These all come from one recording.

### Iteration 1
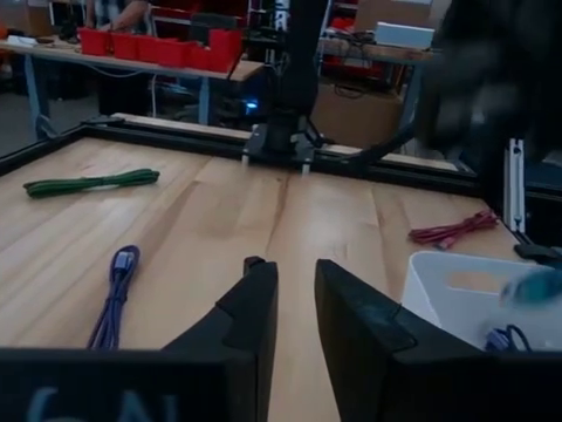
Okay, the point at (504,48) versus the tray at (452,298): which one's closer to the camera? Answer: the point at (504,48)
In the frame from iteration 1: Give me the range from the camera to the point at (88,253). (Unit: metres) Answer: 0.387 metres

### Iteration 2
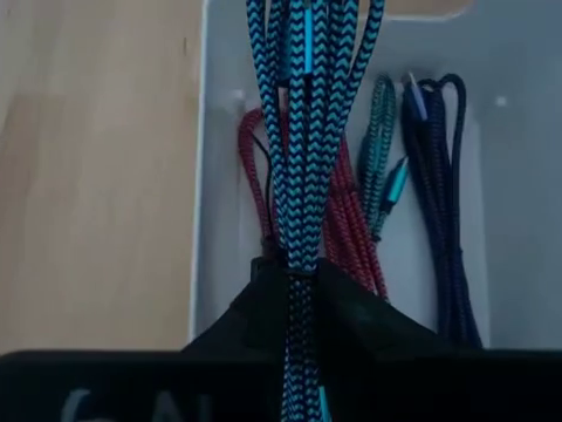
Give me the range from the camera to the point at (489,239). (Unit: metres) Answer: 0.206 metres

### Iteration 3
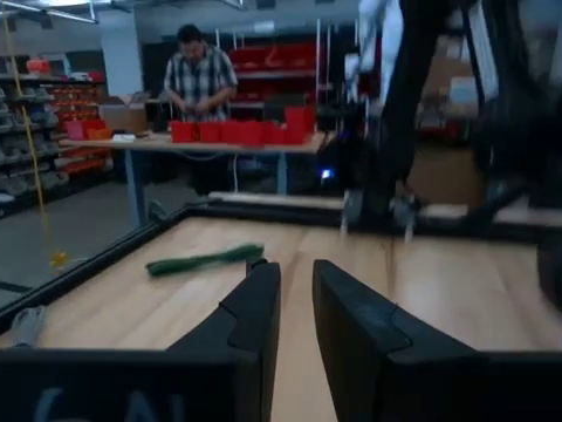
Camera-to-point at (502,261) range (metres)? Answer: 0.557 metres

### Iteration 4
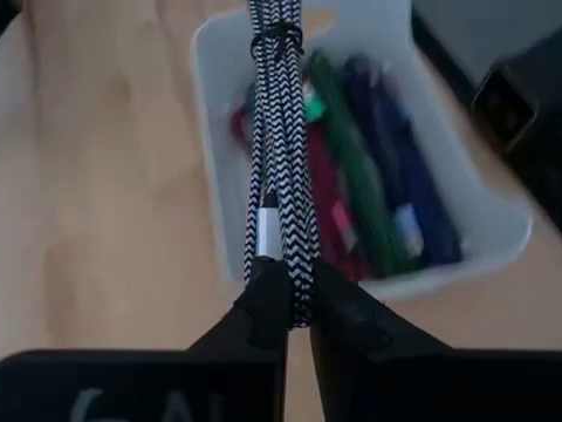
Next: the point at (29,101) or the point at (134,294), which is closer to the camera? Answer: the point at (134,294)
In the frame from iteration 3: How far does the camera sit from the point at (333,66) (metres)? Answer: 3.483 metres
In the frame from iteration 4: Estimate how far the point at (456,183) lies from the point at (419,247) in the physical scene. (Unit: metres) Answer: 0.059 metres
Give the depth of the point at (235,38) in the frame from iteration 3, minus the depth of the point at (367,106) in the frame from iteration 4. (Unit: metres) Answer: 3.522 metres
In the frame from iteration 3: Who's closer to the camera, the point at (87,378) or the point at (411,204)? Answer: the point at (87,378)
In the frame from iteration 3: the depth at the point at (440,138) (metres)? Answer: 2.443 metres
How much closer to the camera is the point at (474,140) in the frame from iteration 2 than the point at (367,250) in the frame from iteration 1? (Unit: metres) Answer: 0.248 metres
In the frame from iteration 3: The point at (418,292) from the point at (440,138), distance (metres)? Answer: 2.214 metres
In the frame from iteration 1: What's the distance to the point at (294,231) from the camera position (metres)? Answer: 0.482 metres
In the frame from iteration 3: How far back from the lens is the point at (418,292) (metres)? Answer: 0.473 metres
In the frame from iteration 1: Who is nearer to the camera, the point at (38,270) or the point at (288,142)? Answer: the point at (38,270)
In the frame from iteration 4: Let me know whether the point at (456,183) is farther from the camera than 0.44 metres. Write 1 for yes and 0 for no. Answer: 0
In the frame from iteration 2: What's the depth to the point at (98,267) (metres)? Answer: 0.197 metres
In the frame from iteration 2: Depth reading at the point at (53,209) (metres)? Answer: 0.200 metres
